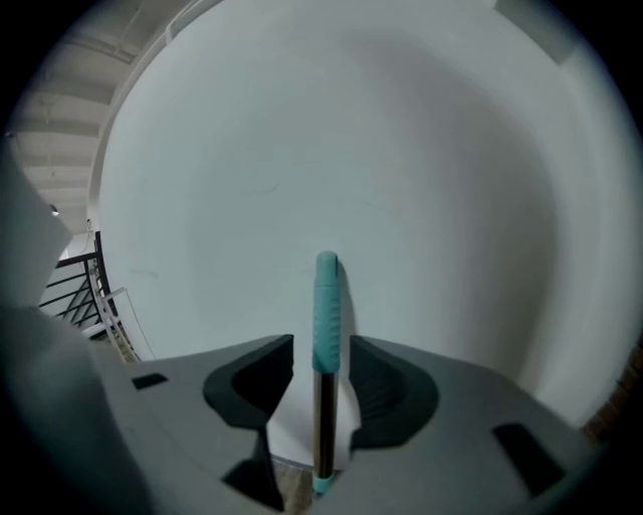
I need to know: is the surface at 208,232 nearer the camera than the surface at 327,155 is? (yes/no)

No

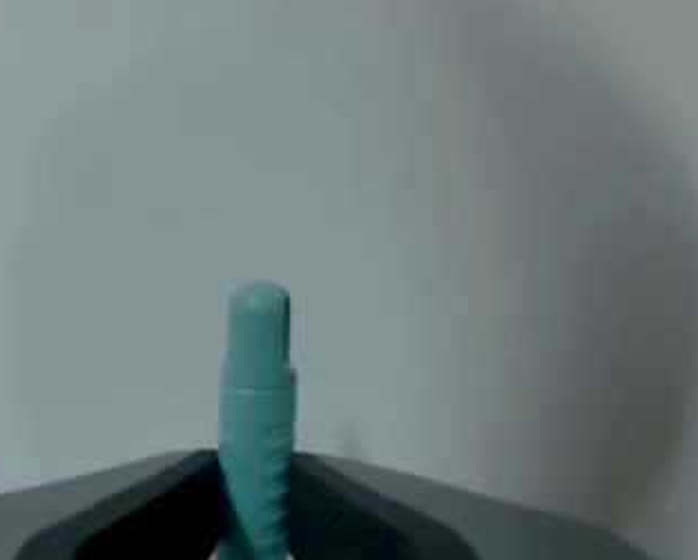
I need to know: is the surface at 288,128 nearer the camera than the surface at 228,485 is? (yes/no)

No

